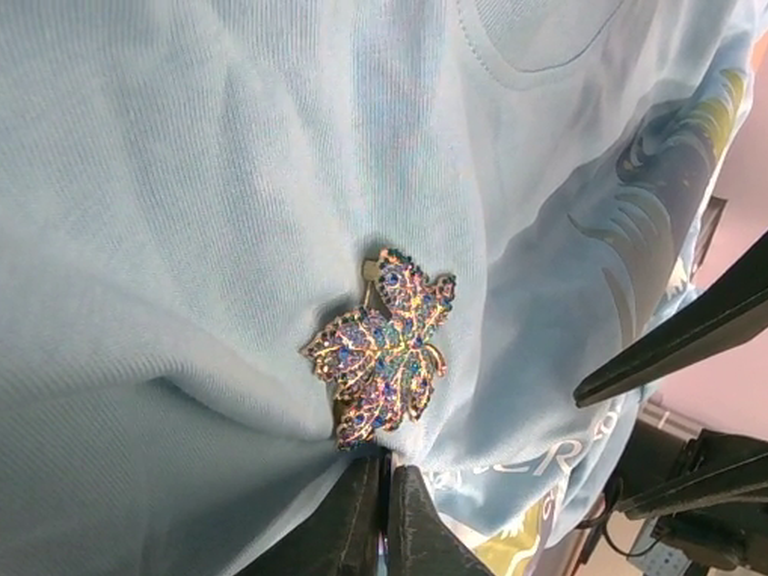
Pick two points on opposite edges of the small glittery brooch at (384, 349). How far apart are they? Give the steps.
Actual span ≈ 3.5 cm
Edges: (338, 416), (433, 280)
Span in the image = √((433 − 338)² + (416 − 280)²) = 166 px
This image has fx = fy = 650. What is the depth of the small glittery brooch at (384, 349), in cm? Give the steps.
Depth = focal length × actual span ÷ span in the image = 650 × 3.5 ÷ 166 = 13.7 cm
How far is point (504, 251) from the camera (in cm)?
18.5
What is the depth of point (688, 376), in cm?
78.1
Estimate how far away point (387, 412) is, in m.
0.139
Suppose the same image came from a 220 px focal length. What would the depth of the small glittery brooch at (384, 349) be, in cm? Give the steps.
Depth = focal length × actual span ÷ span in the image = 220 × 3.5 ÷ 166 = 4.6 cm
